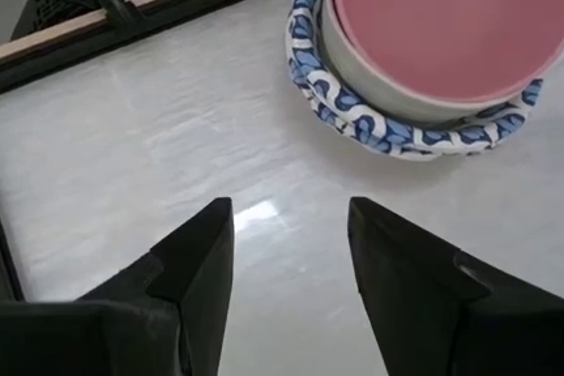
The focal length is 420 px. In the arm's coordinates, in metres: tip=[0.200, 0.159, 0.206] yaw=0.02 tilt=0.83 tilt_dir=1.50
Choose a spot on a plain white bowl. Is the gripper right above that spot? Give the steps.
Plain white bowl: at (372, 76)
Where the gripper would land: (240, 307)
Gap right in the picture ≈ 0.069 m
Gap up in the picture ≈ 0.118 m
Picture right, in the arm's axes = (cos(yaw), sin(yaw)) = (cos(0.02), sin(0.02)) = (1.000, 0.020)
Picture up, in the arm's axes = (-sin(yaw), cos(yaw)) = (-0.020, 1.000)
Move = gap right × picture right + gap up × picture up = 0.069 × (1.000, 0.020) + 0.118 × (-0.020, 1.000) = (0.067, 0.119) m
New position = tip + move = (0.200, 0.159) + (0.067, 0.119) = (0.267, 0.278) m
Distance to move = √(0.067² + 0.119²) = 0.137 m
Lined up (within 0.02 m)? 0.137 ≥ 0.02, so no
